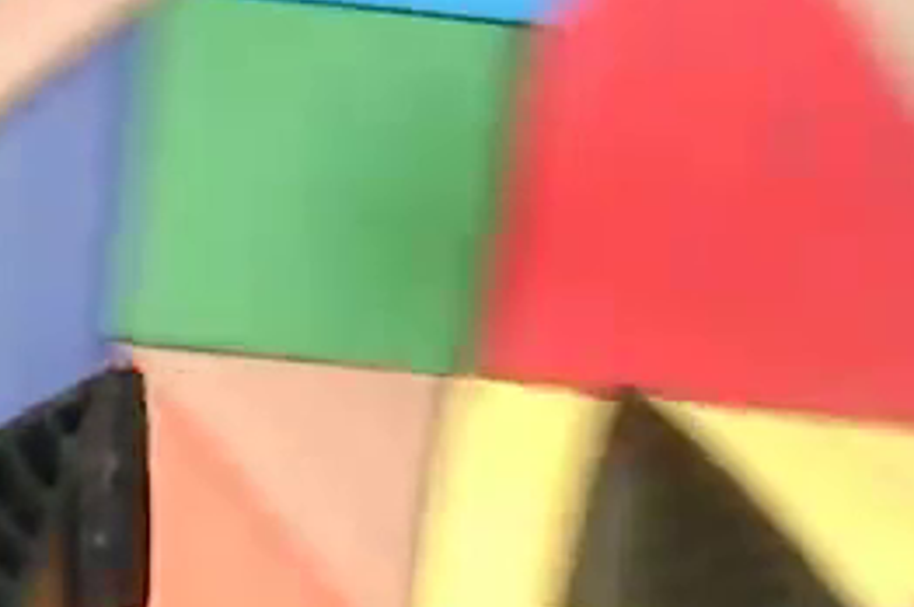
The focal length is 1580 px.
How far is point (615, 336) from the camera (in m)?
0.16
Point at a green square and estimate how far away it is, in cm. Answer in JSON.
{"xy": [319, 144], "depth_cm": 15.8}
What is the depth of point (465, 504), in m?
0.17
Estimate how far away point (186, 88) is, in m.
0.16
